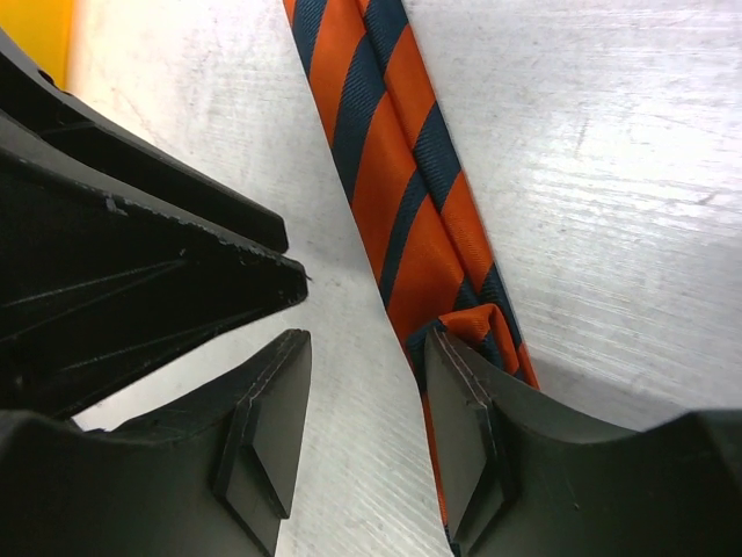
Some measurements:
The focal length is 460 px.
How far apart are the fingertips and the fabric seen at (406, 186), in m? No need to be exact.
It's 0.05 meters.
